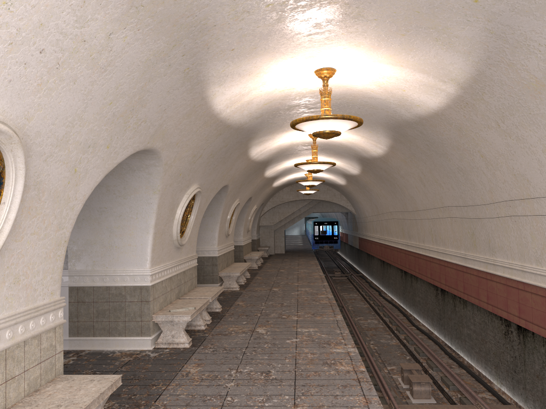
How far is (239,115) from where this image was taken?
7550mm

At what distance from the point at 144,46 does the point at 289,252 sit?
82.6ft

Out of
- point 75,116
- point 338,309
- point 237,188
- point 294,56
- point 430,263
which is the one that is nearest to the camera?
point 75,116

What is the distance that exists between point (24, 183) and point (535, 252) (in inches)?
248

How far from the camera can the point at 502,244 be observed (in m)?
7.60

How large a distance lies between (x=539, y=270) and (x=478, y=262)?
223 cm

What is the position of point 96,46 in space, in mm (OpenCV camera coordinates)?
(-1293, -1157, 3460)

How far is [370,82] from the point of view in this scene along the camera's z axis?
6966mm

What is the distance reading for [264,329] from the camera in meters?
8.40

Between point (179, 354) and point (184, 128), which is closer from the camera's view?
point (184, 128)

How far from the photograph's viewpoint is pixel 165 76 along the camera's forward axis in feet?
15.3

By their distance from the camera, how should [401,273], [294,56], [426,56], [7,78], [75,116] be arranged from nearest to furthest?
[7,78], [75,116], [426,56], [294,56], [401,273]

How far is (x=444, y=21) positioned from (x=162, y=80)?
111 inches

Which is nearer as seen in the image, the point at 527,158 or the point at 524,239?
the point at 527,158

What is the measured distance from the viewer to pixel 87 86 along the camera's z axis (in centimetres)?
374

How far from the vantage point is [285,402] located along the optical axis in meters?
5.03

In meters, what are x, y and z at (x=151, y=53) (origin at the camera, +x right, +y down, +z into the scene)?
(-1.06, -1.32, 4.12)

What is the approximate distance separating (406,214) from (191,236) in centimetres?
684

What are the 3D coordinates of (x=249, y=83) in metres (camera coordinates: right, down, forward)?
(-0.32, -1.62, 6.32)

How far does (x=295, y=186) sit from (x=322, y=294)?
13.9 m

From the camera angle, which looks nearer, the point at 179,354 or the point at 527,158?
the point at 527,158

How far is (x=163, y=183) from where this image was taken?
6.97 metres

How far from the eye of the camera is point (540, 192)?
6.01 m
